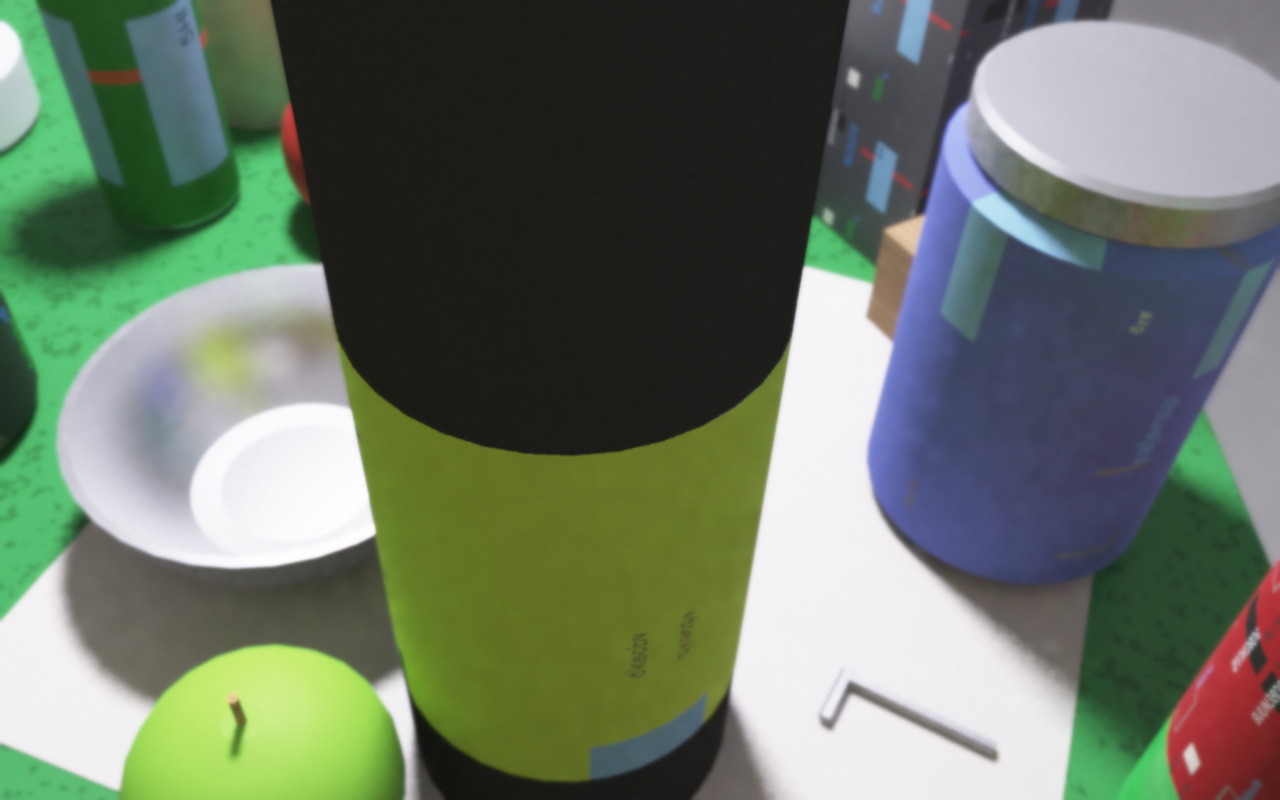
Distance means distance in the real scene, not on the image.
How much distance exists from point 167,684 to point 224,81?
279mm

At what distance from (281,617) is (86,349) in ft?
0.476

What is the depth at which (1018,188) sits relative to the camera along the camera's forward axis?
289mm

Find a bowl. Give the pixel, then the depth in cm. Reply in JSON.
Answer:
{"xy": [223, 434], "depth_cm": 40.1}

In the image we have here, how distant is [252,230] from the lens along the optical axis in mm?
484

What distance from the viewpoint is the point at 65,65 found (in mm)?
430

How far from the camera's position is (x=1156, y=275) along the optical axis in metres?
0.282

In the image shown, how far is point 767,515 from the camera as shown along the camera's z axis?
1.286 feet

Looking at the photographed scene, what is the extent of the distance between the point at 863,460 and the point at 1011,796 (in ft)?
0.401

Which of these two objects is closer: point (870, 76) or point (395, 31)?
point (395, 31)

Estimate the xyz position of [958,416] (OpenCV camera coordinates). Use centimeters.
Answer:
(8.9, 0.5, 33.7)

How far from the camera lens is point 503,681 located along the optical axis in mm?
255

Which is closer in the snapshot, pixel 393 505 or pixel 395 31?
pixel 395 31

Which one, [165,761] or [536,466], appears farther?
[165,761]

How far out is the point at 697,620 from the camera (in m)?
0.254

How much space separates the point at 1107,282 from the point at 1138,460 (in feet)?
0.228

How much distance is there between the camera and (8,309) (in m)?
0.395

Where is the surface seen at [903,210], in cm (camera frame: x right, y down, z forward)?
(9.9, -7.1, 45.4)
